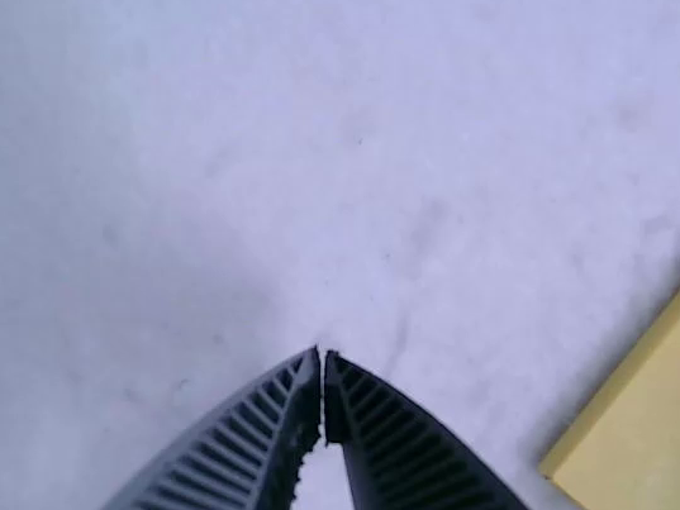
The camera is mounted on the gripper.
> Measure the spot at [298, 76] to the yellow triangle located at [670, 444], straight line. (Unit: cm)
~14.0 centimetres
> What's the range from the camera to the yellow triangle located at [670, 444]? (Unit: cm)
~14.8 centimetres
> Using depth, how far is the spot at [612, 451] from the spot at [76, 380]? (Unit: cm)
~14.4 centimetres
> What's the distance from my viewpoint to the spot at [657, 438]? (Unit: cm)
~14.8 centimetres
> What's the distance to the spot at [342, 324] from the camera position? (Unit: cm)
~15.6 centimetres
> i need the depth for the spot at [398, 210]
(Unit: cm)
~15.8 centimetres
